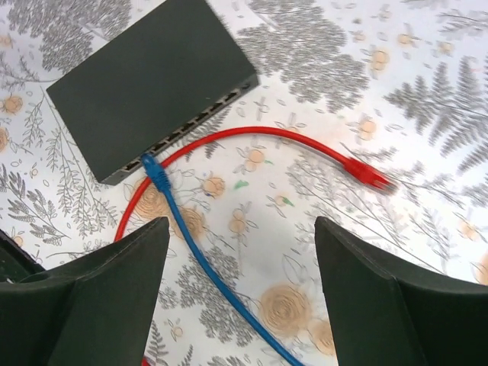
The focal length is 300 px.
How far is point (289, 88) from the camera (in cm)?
25.5
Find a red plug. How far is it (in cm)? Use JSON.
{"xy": [363, 171], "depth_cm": 23.0}
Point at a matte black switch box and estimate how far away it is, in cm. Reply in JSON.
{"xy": [149, 87], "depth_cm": 24.5}
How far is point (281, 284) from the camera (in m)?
0.243
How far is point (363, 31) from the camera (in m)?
0.251
